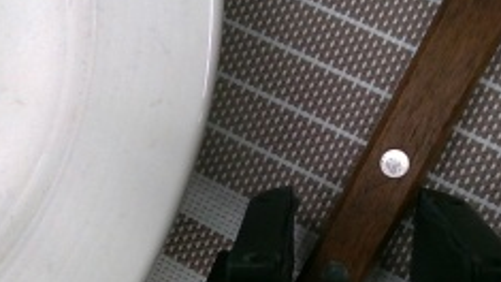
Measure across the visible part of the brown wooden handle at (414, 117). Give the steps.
Actual size ~ 1.3 cm
Endpoints: (390, 104), (448, 135)
Size in pixels = sqrt((448 - 390)**2 + (135 - 104)**2) = 66 px
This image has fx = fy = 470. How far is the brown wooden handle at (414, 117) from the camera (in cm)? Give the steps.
Distance from the camera = focal length * actual size / size in pixels = 470 * 1.3 / 66 = 9.3 cm
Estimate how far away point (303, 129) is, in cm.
11.7
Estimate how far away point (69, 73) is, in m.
0.12
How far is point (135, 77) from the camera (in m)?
0.09
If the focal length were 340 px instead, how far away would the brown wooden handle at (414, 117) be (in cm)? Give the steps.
Distance from the camera = focal length * actual size / size in pixels = 340 * 1.3 / 66 = 6.7 cm
